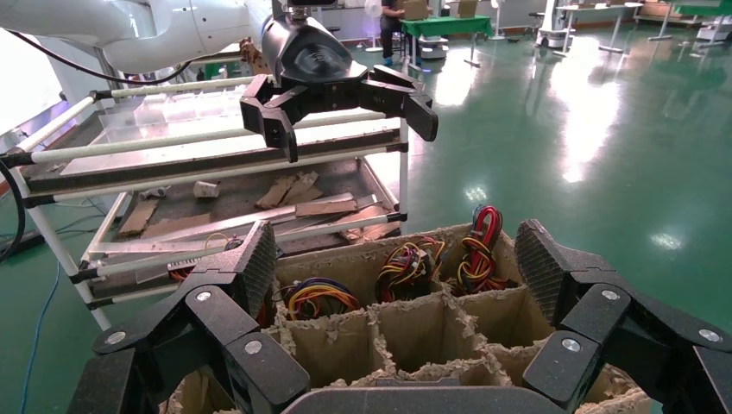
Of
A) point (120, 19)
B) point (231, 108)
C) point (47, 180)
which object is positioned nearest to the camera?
point (120, 19)

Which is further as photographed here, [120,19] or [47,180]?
[47,180]

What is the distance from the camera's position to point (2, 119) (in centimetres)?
205.6

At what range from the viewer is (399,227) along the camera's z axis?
1.442m

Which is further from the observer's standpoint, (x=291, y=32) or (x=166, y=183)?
(x=166, y=183)

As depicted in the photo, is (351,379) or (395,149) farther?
(395,149)

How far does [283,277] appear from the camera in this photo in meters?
0.457

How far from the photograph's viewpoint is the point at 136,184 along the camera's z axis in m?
1.028

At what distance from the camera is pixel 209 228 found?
145.1 centimetres

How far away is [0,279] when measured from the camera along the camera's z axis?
74.73 inches

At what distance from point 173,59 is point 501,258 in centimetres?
53.9

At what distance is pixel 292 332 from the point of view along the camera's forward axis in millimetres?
390

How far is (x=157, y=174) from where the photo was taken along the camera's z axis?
1.039 metres

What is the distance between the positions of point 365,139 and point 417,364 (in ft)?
2.682

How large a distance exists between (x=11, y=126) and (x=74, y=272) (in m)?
1.640

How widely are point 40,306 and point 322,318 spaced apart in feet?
6.591

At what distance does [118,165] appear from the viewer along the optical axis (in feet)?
3.392

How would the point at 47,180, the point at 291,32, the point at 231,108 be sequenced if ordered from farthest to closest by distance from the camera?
the point at 231,108
the point at 47,180
the point at 291,32

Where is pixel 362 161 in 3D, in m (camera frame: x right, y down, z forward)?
(-0.028, -0.244, 1.863)

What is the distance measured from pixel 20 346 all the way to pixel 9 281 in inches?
21.07

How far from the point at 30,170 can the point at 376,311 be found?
44.60 inches

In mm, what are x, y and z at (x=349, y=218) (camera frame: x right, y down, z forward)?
(-76, 29, 1475)

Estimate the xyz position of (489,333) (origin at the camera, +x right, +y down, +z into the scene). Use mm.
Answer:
(147, 149, 458)
